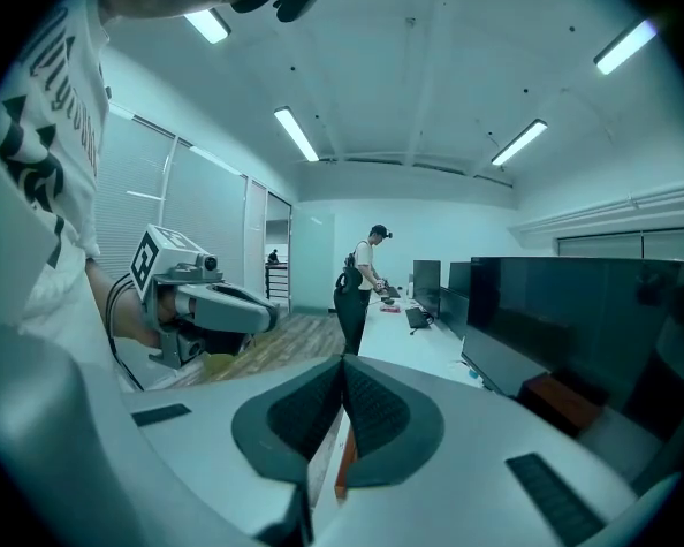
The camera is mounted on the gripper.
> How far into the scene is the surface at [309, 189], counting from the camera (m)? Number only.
3.55
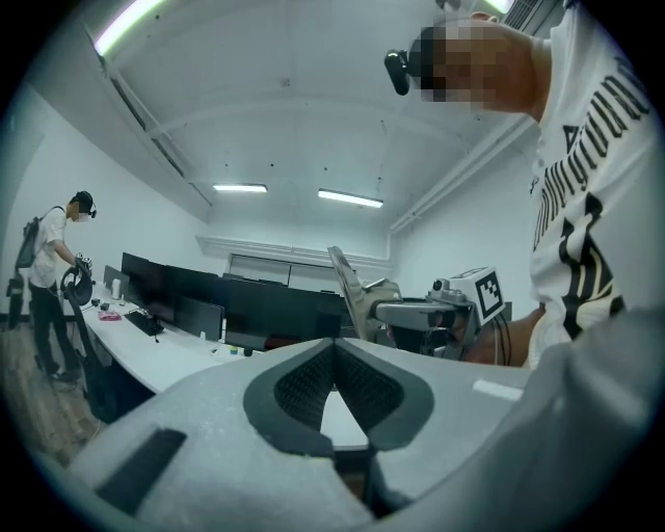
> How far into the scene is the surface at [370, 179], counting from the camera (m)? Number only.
2.86
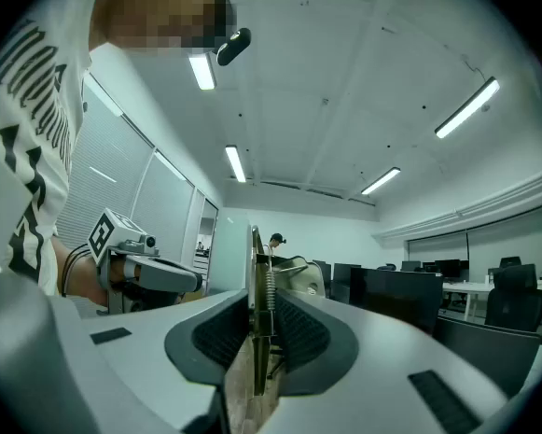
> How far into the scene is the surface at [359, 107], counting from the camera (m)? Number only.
1.76
